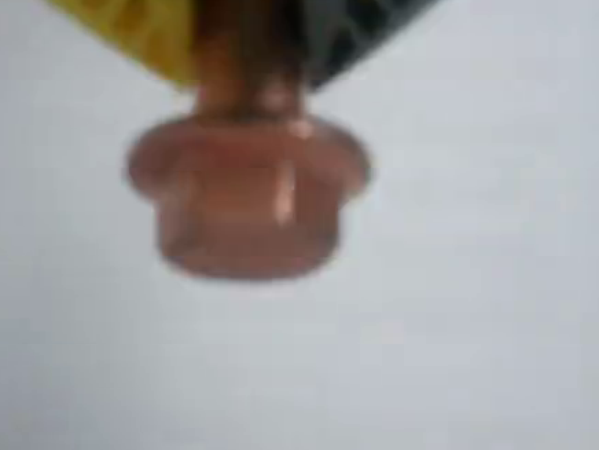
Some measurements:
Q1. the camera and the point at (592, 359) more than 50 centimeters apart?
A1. no

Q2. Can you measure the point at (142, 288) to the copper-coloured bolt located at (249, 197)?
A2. 19.4 centimeters

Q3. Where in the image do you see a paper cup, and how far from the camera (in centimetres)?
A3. I don't see any paper cup in this image.

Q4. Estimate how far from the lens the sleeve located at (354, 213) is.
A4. The camera can't see the sleeve from here.

